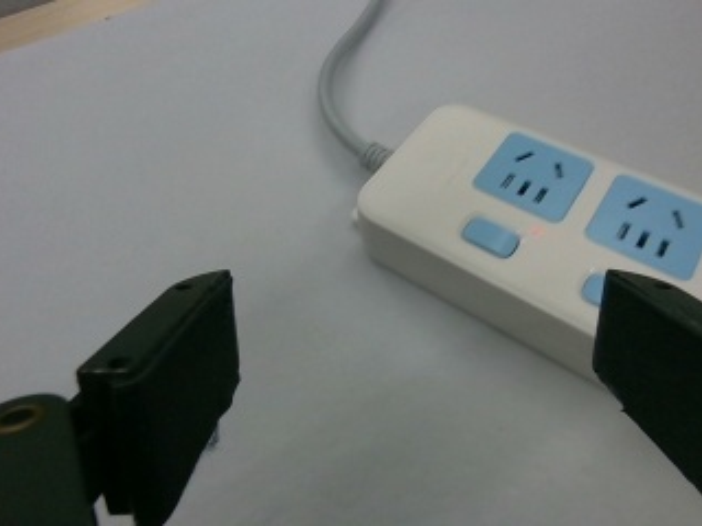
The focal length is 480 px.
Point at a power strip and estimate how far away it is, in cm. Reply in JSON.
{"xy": [501, 215], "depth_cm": 16.4}
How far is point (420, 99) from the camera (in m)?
0.245
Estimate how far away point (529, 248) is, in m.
0.156
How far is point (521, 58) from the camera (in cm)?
25.9
